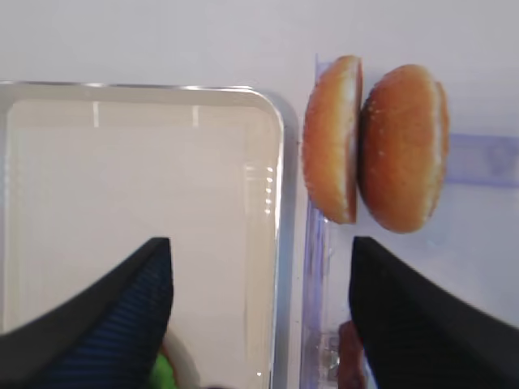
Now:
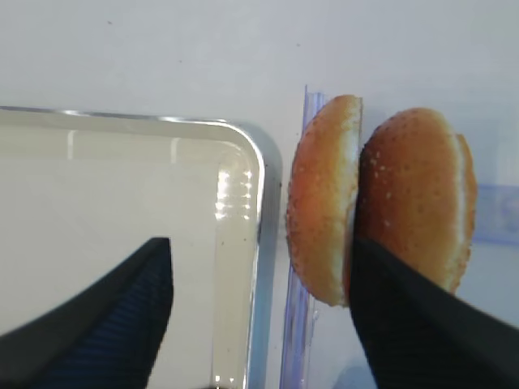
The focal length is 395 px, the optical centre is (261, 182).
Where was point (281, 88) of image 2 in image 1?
[296, 59]
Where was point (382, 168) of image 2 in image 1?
[377, 111]
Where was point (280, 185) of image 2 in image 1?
[298, 142]
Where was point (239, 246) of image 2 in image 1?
[264, 196]
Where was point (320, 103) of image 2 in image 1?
hidden
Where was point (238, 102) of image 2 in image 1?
[259, 73]
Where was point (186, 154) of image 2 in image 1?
[217, 119]
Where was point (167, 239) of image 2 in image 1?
on the gripper
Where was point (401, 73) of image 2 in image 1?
[399, 40]
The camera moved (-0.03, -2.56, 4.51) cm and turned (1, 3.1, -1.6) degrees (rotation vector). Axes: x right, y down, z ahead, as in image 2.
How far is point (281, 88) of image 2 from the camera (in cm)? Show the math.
Same point in image 1: (296, 59)
Lens distortion: small
With the camera's turn undone = (296, 59) rotated by (-1, -3.1, 1.6) degrees = (278, 68)
Disparity in y = 68 - 88 = -20 px
Pixels from centre = 68 - 182 = -114 px
Depth = (focal length * move down - pixels from centre * move ahead) / disparity = (395 * (-2.56) - (-114) * 4.51) / (-20) = (-1011.2 - (-514.14)) / (-20) = -497.06 / (-20) = 24.9 cm
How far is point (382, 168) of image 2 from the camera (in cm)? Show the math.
Same point in image 1: (377, 111)
Lens distortion: small
With the camera's turn undone = (377, 111) rotated by (-1, -3.1, 1.6) degrees = (356, 122)
Disparity in y = 122 - 168 = -46 px
Pixels from centre = 122 - 182 = -60 px
Depth = (focal length * move down - pixels from centre * move ahead) / disparity = (395 * (-2.56) - (-60) * 4.51) / (-46) = (-1011.2 - (-270.6)) / (-46) = -740.6 / (-46) = 16.1 cm
